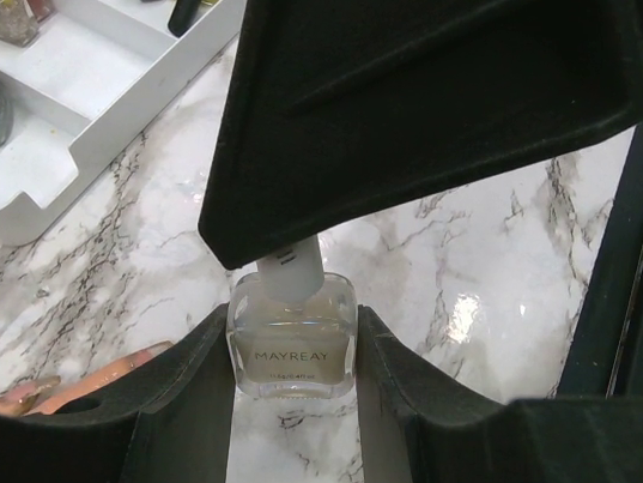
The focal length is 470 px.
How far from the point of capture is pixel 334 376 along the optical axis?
12.8cm

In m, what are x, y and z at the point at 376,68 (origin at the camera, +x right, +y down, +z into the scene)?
(0.009, -0.028, 0.076)

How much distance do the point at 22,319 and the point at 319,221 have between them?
22.3 centimetres

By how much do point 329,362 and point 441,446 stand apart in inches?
3.19

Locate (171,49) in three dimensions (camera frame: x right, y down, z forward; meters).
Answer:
(-0.093, -0.119, 0.294)

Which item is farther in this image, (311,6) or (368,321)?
(368,321)

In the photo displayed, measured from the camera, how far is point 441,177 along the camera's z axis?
82 millimetres

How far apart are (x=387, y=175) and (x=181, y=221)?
217 mm

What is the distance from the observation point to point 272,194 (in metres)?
0.092

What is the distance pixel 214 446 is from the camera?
0.349 feet

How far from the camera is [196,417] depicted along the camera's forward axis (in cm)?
9.1

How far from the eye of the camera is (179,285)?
263 millimetres

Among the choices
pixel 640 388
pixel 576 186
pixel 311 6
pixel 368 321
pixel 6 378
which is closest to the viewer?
pixel 311 6

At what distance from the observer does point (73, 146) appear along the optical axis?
254 mm

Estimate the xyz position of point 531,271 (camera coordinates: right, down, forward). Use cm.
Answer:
(13.2, 1.9, 29.5)

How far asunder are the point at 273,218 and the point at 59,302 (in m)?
0.207

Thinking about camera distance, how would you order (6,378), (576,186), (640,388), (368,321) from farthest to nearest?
(576,186)
(640,388)
(6,378)
(368,321)

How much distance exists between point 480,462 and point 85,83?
349mm

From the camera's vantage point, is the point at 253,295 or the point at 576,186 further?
the point at 576,186

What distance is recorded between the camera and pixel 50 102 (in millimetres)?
273

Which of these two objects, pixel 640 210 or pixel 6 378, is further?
pixel 640 210

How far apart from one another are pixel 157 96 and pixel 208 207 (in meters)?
0.238

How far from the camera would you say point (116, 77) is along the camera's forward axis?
322 mm
